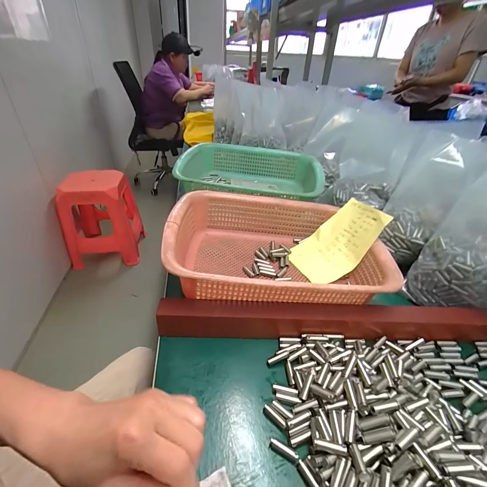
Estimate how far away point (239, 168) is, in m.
0.545
